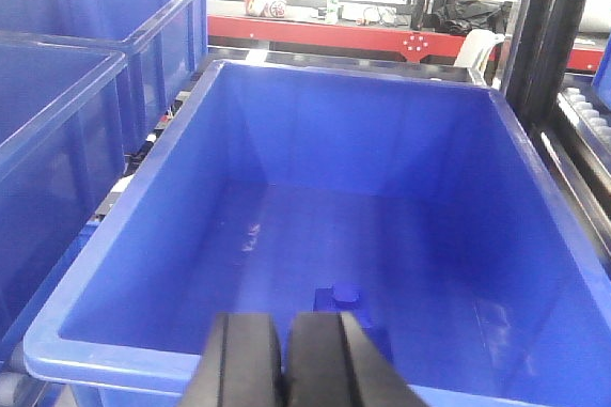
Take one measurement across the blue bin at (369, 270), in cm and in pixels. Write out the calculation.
Real size ≈ 35.4 cm
Endpoints: (71, 269), (605, 271)
Apparent size = √((605 − 71)² + (271 − 269)²) = 534 px
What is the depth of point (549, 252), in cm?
40.6
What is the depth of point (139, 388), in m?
0.28
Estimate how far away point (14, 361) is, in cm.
48.6
